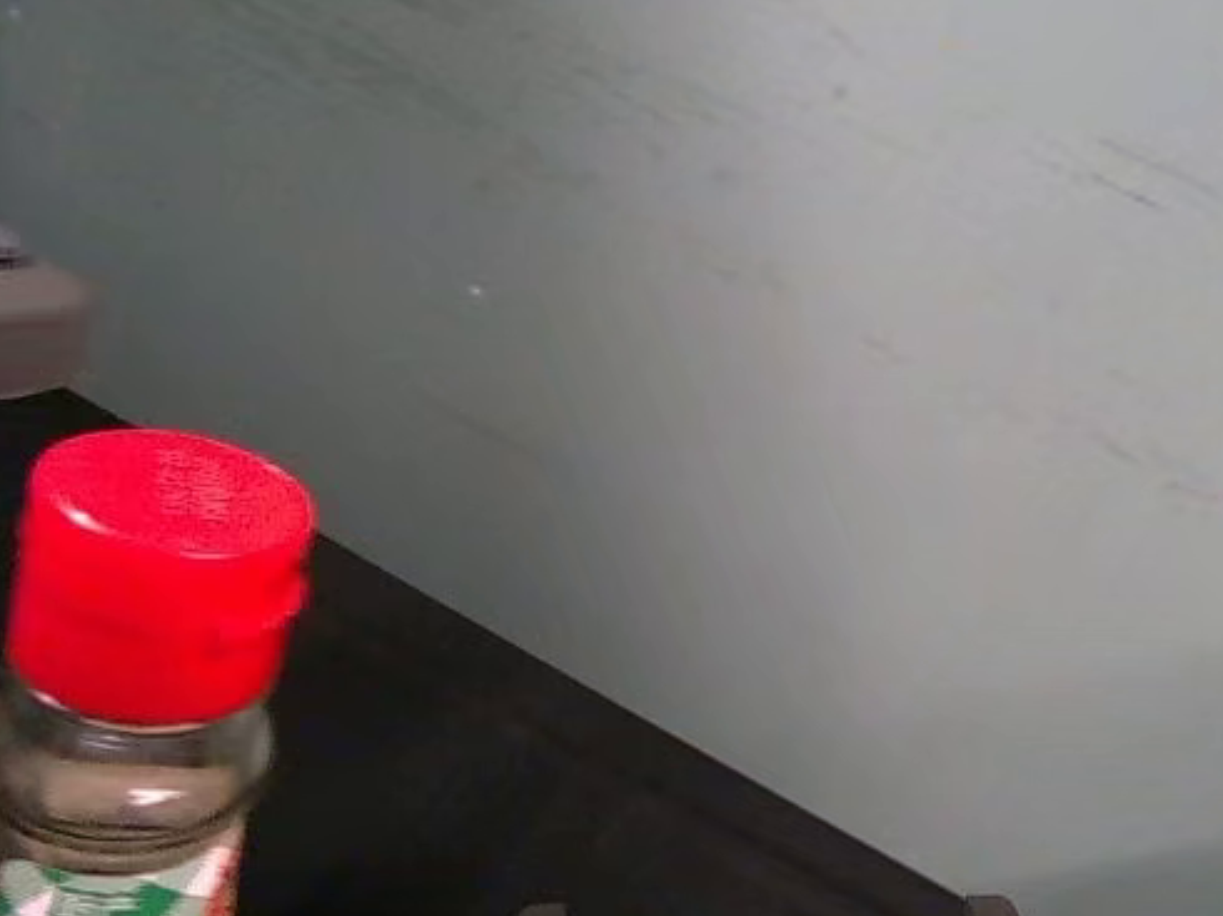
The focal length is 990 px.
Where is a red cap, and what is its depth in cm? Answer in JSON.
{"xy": [158, 592], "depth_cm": 10.5}
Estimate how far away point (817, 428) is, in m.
0.640
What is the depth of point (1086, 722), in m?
0.649
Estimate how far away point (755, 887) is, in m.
0.339
